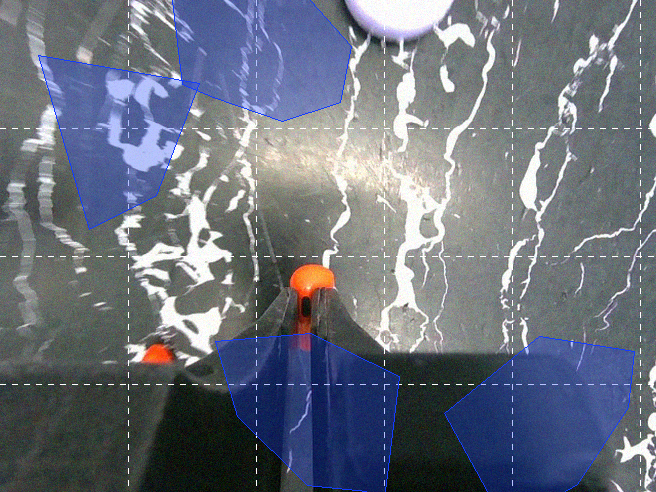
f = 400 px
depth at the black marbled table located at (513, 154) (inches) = 7.6
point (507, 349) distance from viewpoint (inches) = 8.1
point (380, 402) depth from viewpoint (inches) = 1.3
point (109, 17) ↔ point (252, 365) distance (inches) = 6.9
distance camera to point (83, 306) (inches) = 7.3
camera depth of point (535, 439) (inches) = 1.2
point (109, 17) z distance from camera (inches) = 6.8
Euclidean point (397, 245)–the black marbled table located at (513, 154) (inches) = 2.8
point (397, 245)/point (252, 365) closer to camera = point (252, 365)
